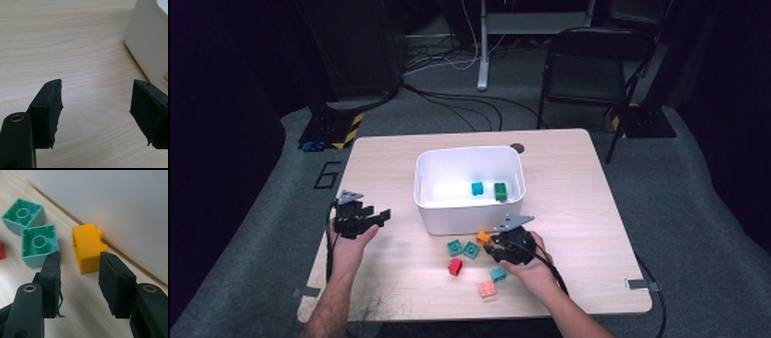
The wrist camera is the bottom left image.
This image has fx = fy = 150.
Operator: i need the depth for the point at column 66, row 295
Robot: 131mm.
Operator: Estimate the distance from the camera to the point at column 118, row 217.
Robot: 111mm.
Operator: Please determine how far apart the point at column 118, row 217 and the point at column 142, row 232 are.
Robot: 19mm.
